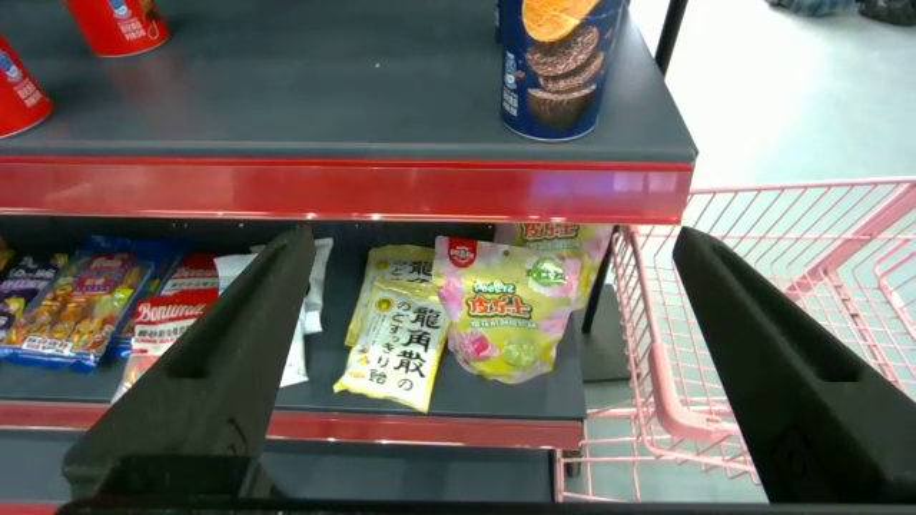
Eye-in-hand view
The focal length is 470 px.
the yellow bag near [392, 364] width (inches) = 4.6
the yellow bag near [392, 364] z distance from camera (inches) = 24.9
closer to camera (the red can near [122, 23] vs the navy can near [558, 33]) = navy can
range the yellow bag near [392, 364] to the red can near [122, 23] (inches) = 18.1
